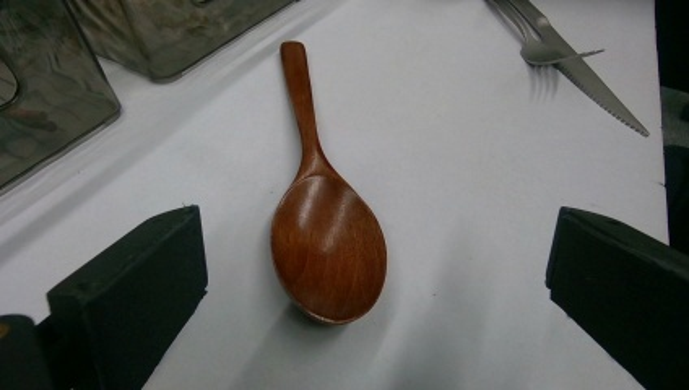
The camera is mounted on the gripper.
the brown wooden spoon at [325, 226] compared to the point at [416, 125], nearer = brown wooden spoon at [325, 226]
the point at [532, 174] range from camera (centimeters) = 18
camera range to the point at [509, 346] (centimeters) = 12
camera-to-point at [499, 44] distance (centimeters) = 25
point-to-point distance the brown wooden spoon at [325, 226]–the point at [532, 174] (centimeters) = 11
